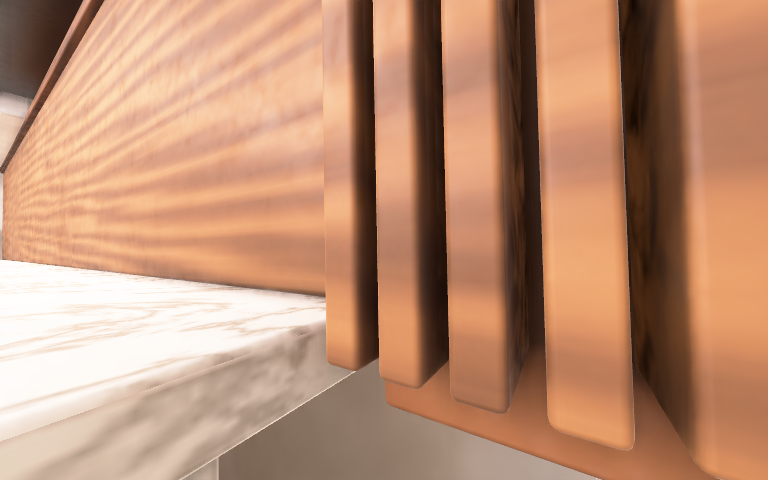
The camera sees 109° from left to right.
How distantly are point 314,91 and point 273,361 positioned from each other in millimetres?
252

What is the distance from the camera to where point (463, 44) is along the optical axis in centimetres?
8.6

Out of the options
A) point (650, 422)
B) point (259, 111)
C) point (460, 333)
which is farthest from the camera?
point (259, 111)

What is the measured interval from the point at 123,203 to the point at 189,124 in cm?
32.6

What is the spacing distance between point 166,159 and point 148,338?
44.4cm

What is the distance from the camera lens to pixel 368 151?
0.391 ft

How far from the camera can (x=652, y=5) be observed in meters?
0.076

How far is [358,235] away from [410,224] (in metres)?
0.025

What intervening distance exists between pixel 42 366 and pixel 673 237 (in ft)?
0.773

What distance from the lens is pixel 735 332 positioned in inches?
2.19

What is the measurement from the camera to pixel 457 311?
0.087 m

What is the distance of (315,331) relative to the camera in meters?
0.182

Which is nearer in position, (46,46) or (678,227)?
(678,227)

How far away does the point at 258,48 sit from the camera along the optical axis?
333 mm

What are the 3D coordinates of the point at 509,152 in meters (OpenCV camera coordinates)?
(0.043, -0.030, 0.094)

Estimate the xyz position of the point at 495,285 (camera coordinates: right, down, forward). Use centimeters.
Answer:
(3.3, 1.3, 8.1)

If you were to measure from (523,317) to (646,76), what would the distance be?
0.293ft

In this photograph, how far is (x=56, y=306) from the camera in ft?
0.844

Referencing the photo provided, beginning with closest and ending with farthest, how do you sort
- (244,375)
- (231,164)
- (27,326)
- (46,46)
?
(244,375)
(27,326)
(231,164)
(46,46)

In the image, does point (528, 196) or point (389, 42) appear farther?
point (528, 196)

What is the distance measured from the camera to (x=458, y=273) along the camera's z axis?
8.7 centimetres

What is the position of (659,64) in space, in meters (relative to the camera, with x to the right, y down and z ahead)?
(0.072, -0.046, 0.072)

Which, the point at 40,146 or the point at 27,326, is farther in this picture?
the point at 40,146
